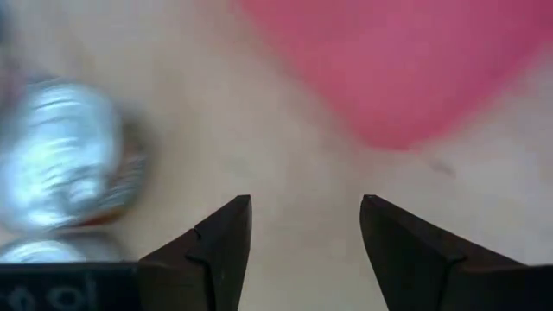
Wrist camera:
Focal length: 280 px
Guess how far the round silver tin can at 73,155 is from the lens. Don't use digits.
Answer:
one hundred fifty-two millimetres
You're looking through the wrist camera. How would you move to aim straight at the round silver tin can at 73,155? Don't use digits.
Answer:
left: one hundred twenty-two millimetres, up: three millimetres
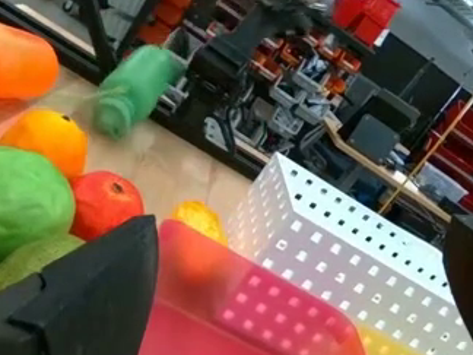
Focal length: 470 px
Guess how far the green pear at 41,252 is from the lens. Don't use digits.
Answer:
two hundred sixty-one millimetres
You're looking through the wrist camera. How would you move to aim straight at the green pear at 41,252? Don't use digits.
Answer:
left: one hundred twenty-eight millimetres, down: eighty-nine millimetres
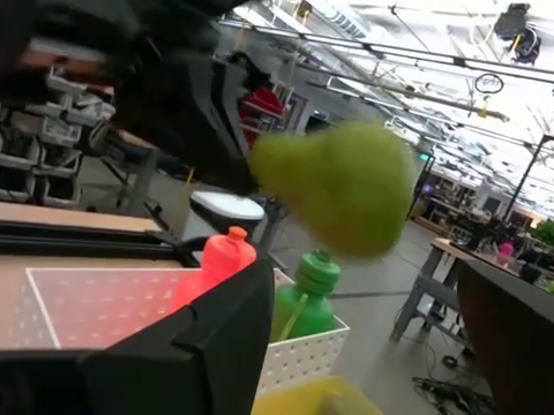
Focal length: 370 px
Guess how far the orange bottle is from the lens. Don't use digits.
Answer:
three hundred thirty-seven millimetres
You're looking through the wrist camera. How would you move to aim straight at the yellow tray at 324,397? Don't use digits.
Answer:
left: fifteen millimetres, down: two hundred ninety-seven millimetres
